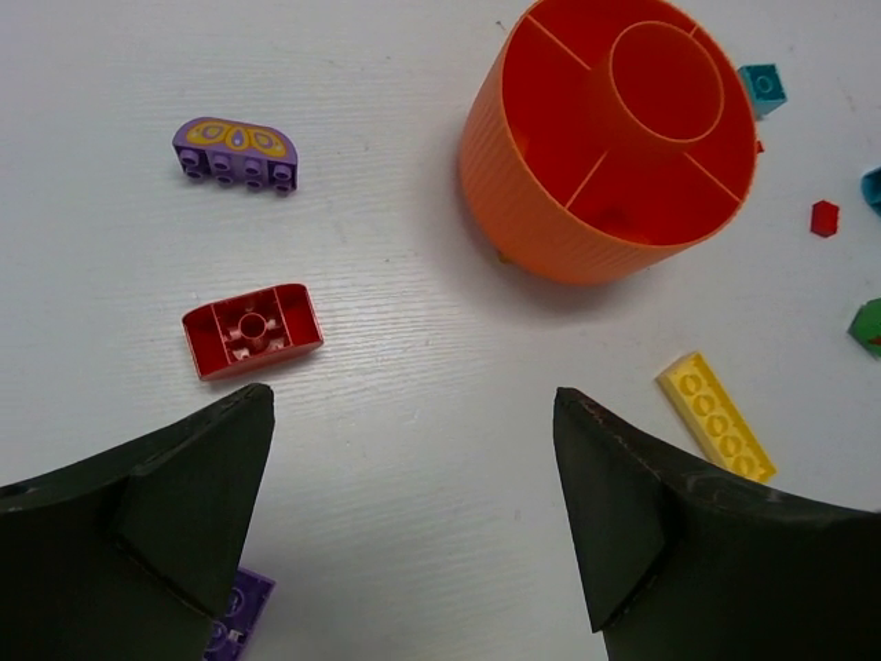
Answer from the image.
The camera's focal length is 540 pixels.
### 74 mm wide hole, the purple arched brick near [237, 153] pass or not
A) Yes
B) No
A)

### Find the depth of the purple arched brick near [237, 153].
A) 152 mm
B) 281 mm
B)

### If you measured the purple arched brick near [237, 153] with a tape, what would you get along its longest side?
A) 117 mm
B) 34 mm
C) 63 mm
D) 18 mm
C)

### Measure how far the orange-red divided bowl near [613, 138] and the red brick near [251, 332] are from each other.
A) 285 mm
B) 198 mm
C) 137 mm
B)

### Tell me the distance from the viewpoint to the orange-red divided bowl near [613, 138].
A) 254 mm
B) 356 mm
C) 181 mm
D) 129 mm
A)

